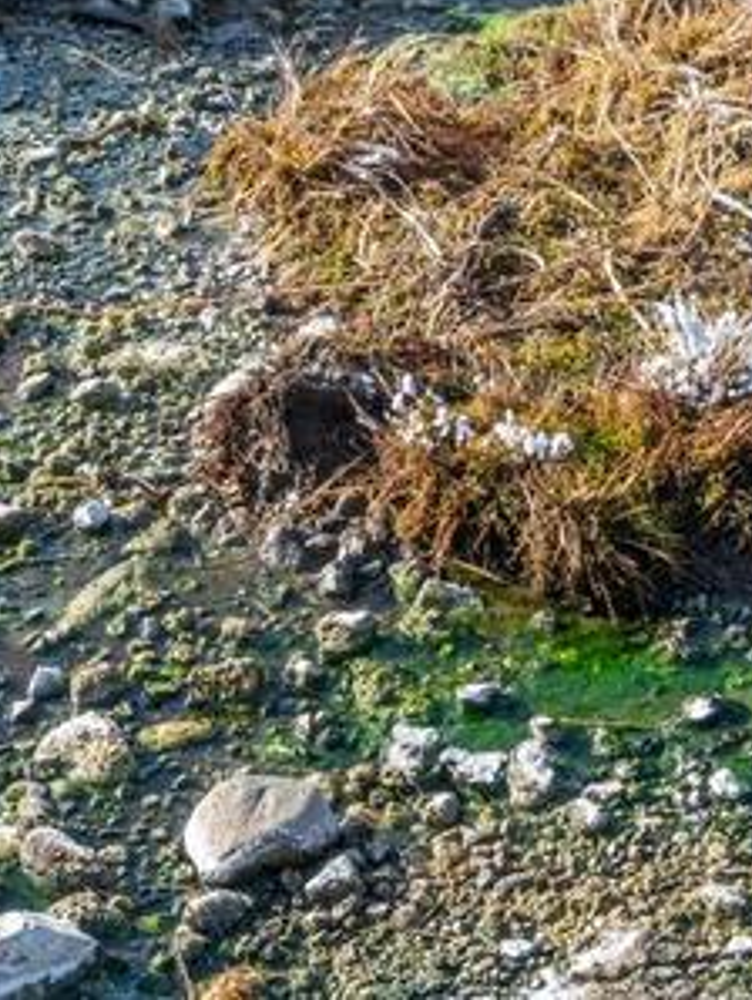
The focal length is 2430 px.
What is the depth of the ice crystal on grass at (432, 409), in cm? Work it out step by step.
Edge pixels: (396, 376), (473, 438)
Physical span ≈ 21.7 cm
Apparent span = √((473 − 396)² + (438 − 376)²) = 99 px
Depth = focal length × physical span / apparent span = 2430 × 21.7 / 99 = 532.6 cm
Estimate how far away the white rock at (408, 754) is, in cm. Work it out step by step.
Edge pixels: (381, 754), (441, 754)
Physical span ≈ 11.6 cm
Apparent span = 441 − 381 = 60 px
Depth = focal length × physical span / apparent span = 2430 × 11.6 / 60 = 469.8 cm
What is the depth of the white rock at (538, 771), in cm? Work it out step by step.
Edge pixels: (533, 736), (533, 807)
Physical span ≈ 13.4 cm
Apparent span = 807 − 736 = 71 px
Depth = focal length × physical span / apparent span = 2430 × 13.4 / 71 = 458.6 cm
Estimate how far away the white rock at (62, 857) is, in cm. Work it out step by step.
Edge pixels: (18, 840), (96, 871)
Physical span ≈ 15.2 cm
Apparent span = √((96 − 18)² + (871 − 840)²) = 84 px
Depth = focal length × physical span / apparent span = 2430 × 15.2 / 84 = 439.7 cm
